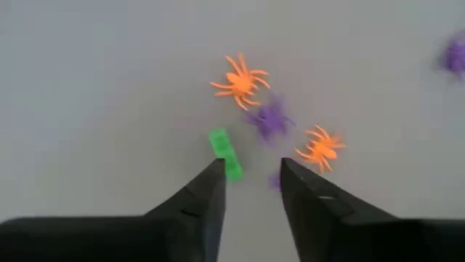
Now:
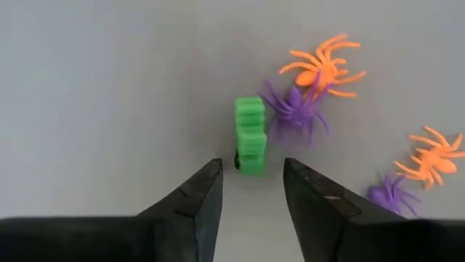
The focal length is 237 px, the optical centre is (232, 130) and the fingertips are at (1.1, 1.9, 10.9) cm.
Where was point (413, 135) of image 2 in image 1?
[307, 130]
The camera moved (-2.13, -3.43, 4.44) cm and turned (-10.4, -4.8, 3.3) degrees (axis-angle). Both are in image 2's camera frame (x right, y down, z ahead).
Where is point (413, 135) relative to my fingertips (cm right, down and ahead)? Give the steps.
Same point in image 1: (307, 130)
Lens distortion: small
With the camera's turn undone = (307, 130) rotated by (10.4, 4.8, -3.3) degrees = (330, 81)
Disparity in x = 330 − 413 = -83 px
Pixels from centre = 330 − 232 = 98 px
Depth = (focal length × move right − pixels from centre × move ahead) ÷ disparity = (237 × (-2.13) − 98 × 4.44) ÷ (-83) = (-504.81 − 435.12) ÷ (-83) = -939.93 ÷ (-83) = 11.3 cm
Right of the camera = (x − centre x) × depth ÷ focal length = (413 − 232) × 11.3 ÷ 237 = 8.6 cm
Down from the camera = (y − centre y) × depth ÷ focal length = (135 − 130) × 11.3 ÷ 237 = 0.2 cm
Offset = (right, down, depth) − fingertips = (8.6, 0.2, 11.3) − (1.1, 1.9, 10.9) = (7.5, -1.7, 0.4) cm
Would closing now pinch that exact spot? no
